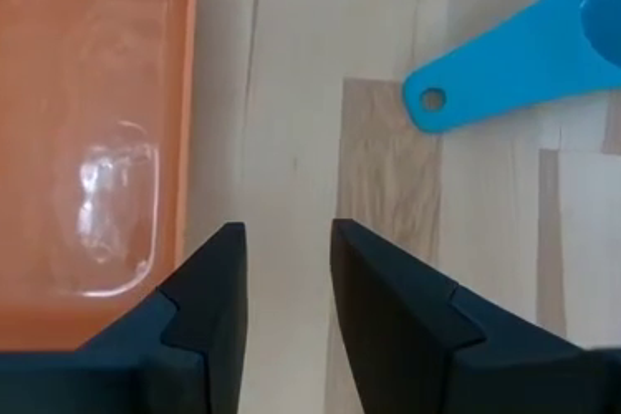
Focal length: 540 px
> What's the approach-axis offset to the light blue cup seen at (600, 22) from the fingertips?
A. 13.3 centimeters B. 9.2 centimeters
A
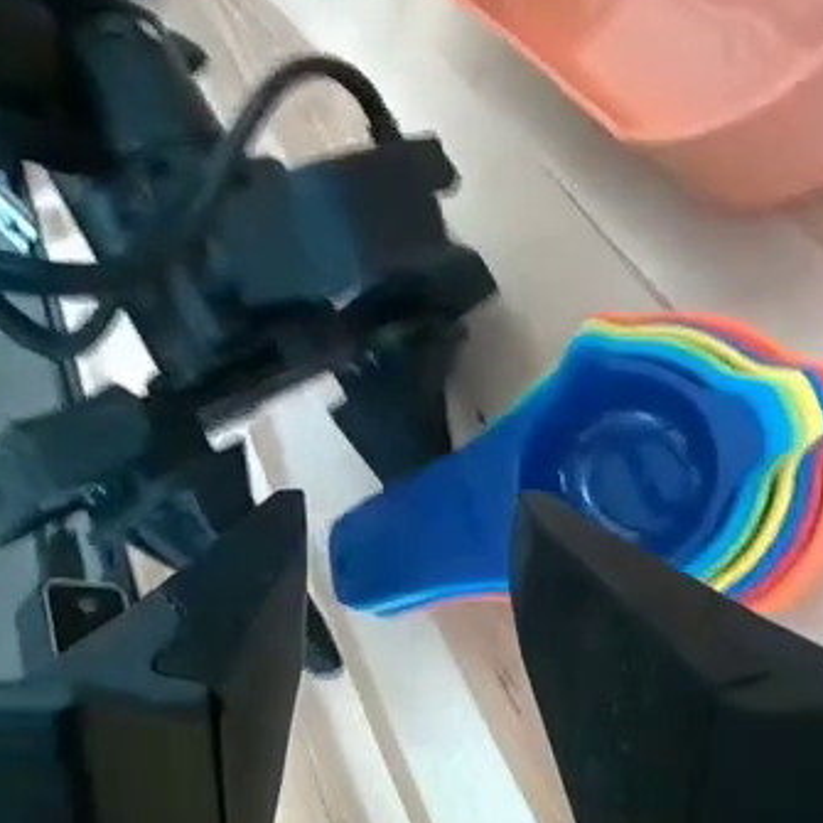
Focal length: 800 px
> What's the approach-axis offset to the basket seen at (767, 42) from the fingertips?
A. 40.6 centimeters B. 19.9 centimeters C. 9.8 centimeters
B
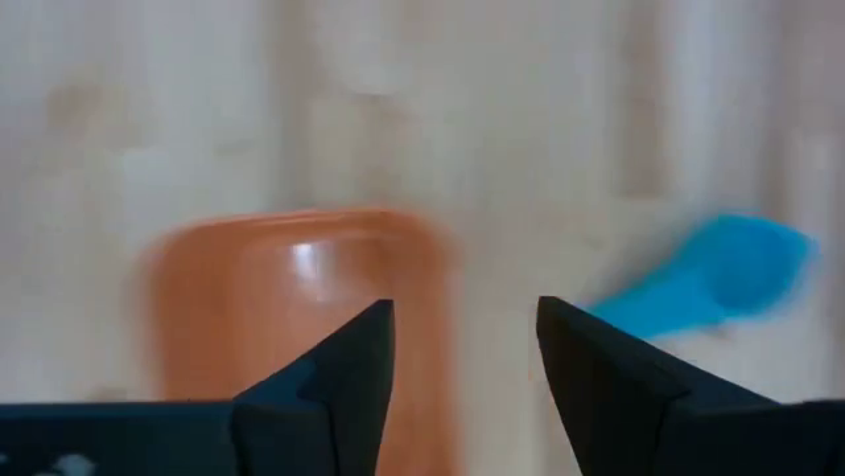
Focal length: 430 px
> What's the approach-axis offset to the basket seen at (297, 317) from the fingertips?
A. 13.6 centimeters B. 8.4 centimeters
A
